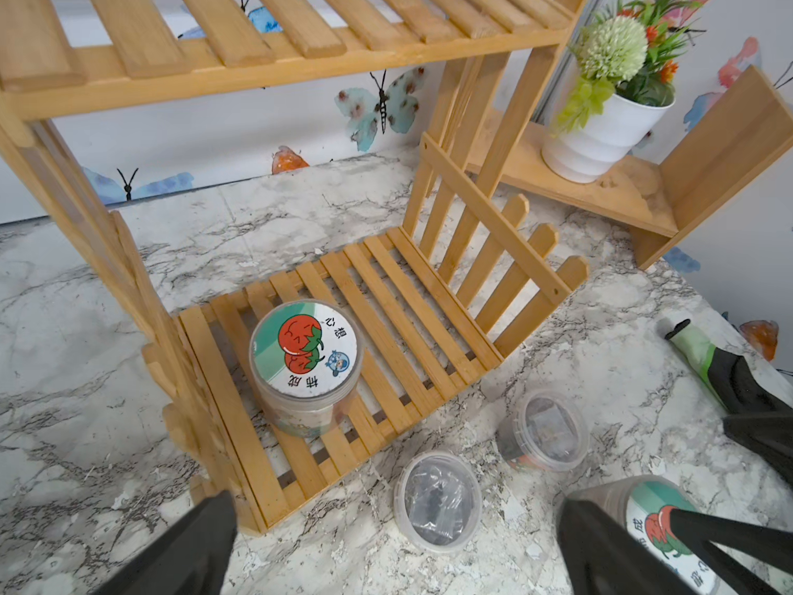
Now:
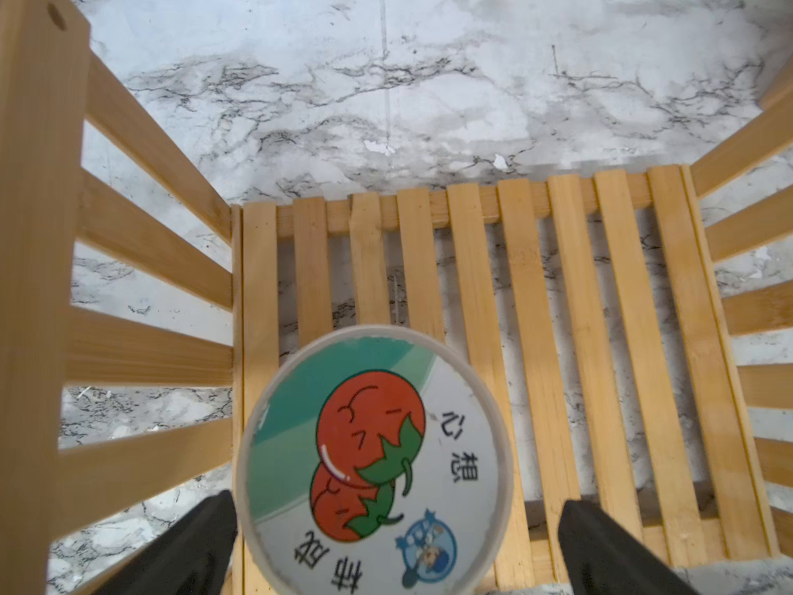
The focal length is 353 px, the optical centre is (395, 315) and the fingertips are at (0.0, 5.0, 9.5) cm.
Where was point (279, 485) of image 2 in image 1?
[272, 366]
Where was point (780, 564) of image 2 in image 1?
[514, 369]
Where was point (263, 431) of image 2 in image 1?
[257, 351]
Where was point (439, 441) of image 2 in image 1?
[327, 329]
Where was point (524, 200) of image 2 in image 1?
[336, 262]
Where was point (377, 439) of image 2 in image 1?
[304, 337]
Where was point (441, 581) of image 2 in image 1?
[347, 369]
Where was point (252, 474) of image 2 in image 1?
[258, 367]
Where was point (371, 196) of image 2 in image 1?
[256, 284]
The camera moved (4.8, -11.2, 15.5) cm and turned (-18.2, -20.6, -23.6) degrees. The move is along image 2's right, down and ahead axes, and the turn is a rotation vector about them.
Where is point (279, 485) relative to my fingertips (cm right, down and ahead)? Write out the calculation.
In image 1: (272, 366)
Lens distortion: small
Without the rotation = (272, 366) rotated by (18.2, 20.6, 23.6) degrees = (413, 229)
Shift in y = 229 - 485 = -256 px
Pixels from centre = 229 - 315 = -86 px
Depth = (focal length * move down - pixels from centre * move ahead) / shift = (353 * (-11.2) - (-86) * 15.5) / (-256) = (-3953.6 - (-1333)) / (-256) = -2620.6 / (-256) = 10.2 cm
Right of the camera: about -3.4 cm
Down from the camera: about 4.6 cm
From the fingertips = (right, down, depth) - fingertips = (-3.4, 4.6, 10.2) - (0.0, 5.0, 9.5) = (-3.4, -0.4, 0.7) cm
If I closed now, would that point be between the fingertips? maybe
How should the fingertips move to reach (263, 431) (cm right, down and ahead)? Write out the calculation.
In image 1: (257, 351)
Lens distortion: small
Without the rotation = (257, 351) rotated by (18.2, 20.6, 23.6) degrees = (406, 209)
Shift in y = 209 - 431 = -222 px
Pixels from centre = 209 - 315 = -106 px
Depth = (focal length * move down - pixels from centre * move ahead) / shift = (353 * (-11.2) - (-106) * 15.5) / (-222) = (-3953.6 - (-1643)) / (-222) = -2310.6 / (-222) = 10.4 cm
Right of the camera: about -3.9 cm
Down from the camera: about 3.2 cm
From the fingertips = (right, down, depth) - fingertips = (-3.9, 3.2, 10.4) - (0.0, 5.0, 9.5) = (-3.9, -1.8, 0.9) cm
If I closed now, would that point be between the fingertips? no
